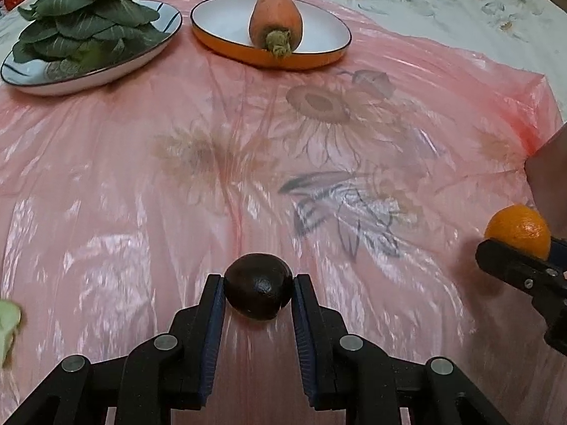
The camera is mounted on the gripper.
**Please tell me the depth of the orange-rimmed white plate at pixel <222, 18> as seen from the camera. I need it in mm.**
About 282 mm

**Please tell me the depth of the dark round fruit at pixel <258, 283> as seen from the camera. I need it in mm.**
About 108 mm

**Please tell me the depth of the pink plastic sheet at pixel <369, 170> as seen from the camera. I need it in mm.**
About 195 mm

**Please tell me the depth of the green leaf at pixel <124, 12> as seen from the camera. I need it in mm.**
About 196 mm

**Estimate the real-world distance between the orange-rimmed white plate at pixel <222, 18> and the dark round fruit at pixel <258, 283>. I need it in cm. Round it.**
About 29 cm

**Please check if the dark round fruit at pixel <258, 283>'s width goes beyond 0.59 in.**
Yes

